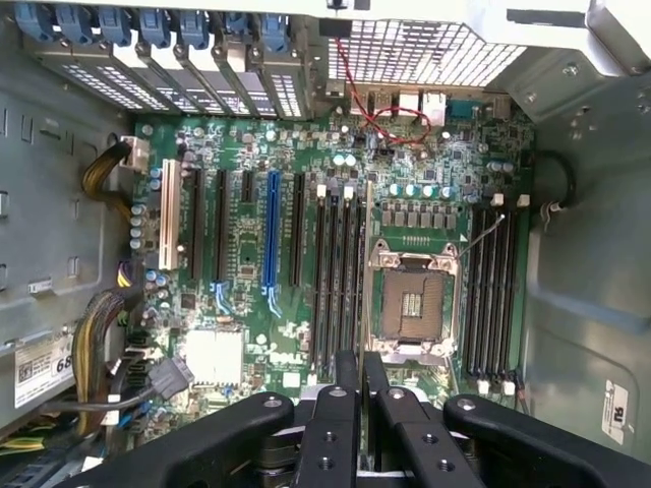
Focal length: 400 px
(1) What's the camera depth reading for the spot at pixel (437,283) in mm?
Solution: 323 mm
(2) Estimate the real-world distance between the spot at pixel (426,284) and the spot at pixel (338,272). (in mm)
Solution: 72 mm
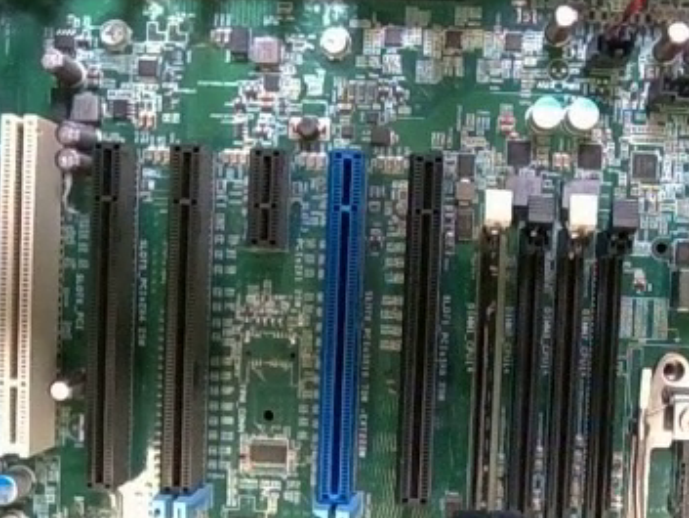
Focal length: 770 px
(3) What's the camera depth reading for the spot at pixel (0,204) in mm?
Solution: 198 mm
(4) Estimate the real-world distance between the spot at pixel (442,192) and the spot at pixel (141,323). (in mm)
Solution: 86 mm
